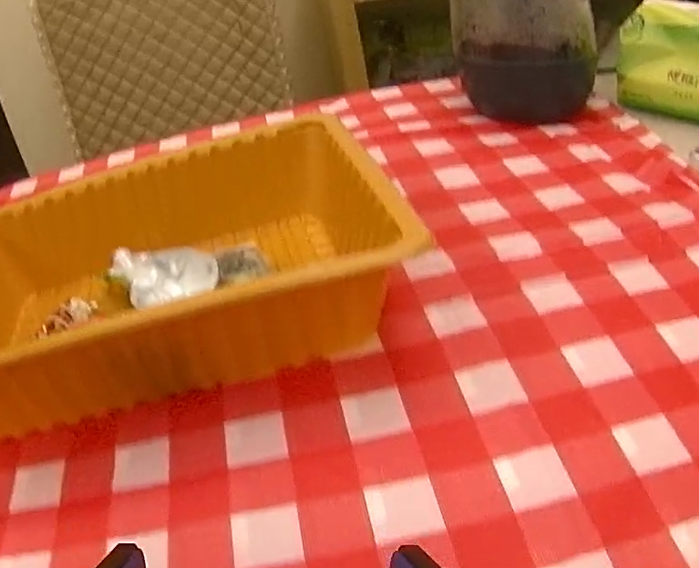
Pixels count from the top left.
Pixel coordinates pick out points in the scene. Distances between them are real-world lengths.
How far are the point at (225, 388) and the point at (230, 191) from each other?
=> about 0.176 m
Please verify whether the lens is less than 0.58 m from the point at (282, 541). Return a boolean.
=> true
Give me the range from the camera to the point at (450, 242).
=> about 0.418 m
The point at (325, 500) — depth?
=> about 0.268 m
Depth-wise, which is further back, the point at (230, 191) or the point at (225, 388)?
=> the point at (230, 191)
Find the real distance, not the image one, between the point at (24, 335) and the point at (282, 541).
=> about 0.254 m
